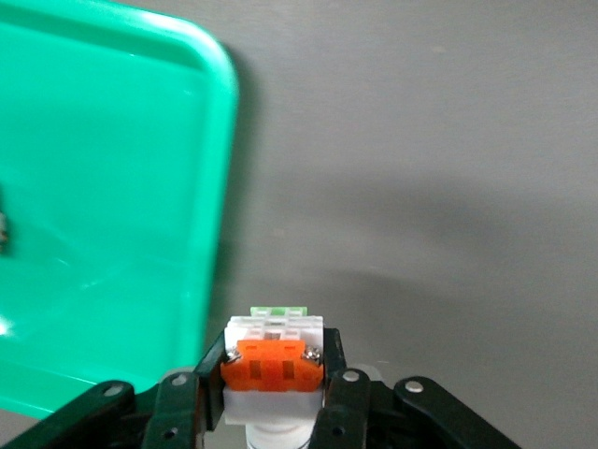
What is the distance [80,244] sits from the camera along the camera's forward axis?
0.29 meters

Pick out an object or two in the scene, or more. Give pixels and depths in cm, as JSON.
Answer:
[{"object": "green button", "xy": [278, 311], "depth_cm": 15.8}]

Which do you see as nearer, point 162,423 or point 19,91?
point 162,423

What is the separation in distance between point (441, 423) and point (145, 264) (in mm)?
253

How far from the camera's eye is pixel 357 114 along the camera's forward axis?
0.23 m

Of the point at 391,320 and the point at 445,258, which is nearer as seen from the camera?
the point at 445,258

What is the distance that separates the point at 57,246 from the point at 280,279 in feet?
0.61

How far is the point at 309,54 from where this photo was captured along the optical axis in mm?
223

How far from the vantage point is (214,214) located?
9.48 inches

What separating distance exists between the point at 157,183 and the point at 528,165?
25.1 cm

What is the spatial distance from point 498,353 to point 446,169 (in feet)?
0.49

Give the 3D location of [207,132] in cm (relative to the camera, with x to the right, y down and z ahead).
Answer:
(-5.7, -5.9, 22.0)

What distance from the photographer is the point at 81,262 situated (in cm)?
29.4

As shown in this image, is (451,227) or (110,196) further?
(110,196)

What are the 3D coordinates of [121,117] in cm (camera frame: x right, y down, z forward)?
(-12.5, -7.7, 24.9)

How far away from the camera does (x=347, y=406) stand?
0.315ft

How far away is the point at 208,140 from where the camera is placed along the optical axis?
22.2 centimetres

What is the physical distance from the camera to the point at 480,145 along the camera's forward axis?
228mm
